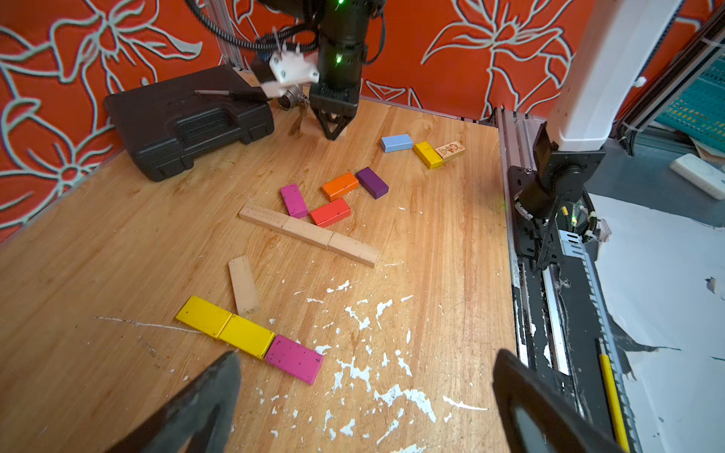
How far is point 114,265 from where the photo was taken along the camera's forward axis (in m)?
0.350

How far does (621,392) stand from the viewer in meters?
0.306

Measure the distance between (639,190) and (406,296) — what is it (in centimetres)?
54.5

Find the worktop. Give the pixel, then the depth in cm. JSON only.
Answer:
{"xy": [118, 255], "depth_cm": 35.8}

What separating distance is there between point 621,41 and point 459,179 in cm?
27.0

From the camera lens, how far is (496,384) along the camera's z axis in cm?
9.3

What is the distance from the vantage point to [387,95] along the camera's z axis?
0.711 meters

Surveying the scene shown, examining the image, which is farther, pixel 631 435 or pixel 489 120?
pixel 489 120

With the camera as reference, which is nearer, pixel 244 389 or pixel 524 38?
pixel 244 389

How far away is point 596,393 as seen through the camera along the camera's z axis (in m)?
0.305

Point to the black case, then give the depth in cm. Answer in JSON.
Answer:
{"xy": [187, 117], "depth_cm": 43.6}

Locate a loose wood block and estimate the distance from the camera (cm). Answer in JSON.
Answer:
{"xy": [242, 284], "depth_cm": 33.2}

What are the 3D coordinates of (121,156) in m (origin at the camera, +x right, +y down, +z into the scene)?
(-0.450, -0.106, 0.465)

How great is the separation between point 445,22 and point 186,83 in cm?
55.2

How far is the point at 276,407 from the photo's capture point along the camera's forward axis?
0.902 ft

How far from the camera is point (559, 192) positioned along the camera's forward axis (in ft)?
1.234

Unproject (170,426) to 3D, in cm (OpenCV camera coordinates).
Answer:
(-4.9, 4.8, 6.3)

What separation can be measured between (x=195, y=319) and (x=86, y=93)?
435 millimetres

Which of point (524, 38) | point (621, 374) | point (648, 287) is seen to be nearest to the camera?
point (621, 374)

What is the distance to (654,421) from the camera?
0.292m
